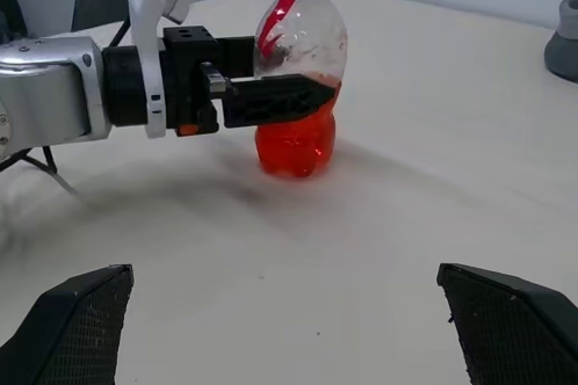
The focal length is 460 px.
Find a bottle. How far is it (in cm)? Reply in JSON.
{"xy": [303, 36], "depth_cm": 28.9}
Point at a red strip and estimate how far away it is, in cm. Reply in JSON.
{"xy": [287, 1], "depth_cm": 28.5}
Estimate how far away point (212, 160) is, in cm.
40.1
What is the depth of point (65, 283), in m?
0.088
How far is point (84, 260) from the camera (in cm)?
32.1
